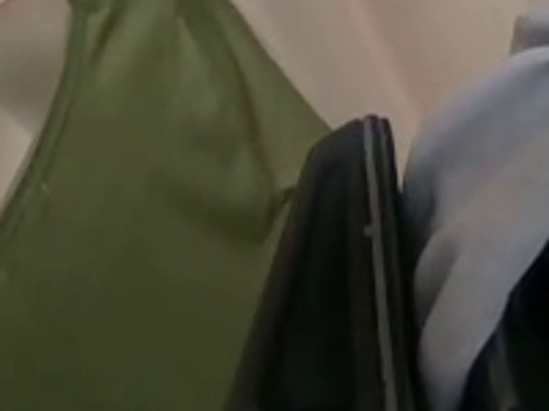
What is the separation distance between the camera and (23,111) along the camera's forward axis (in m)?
0.636

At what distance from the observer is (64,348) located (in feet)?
1.337

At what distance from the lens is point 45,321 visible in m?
0.401

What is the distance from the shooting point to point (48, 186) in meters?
0.421

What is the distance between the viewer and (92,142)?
0.456 m

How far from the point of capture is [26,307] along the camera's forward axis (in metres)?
0.393

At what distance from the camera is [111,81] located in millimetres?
478
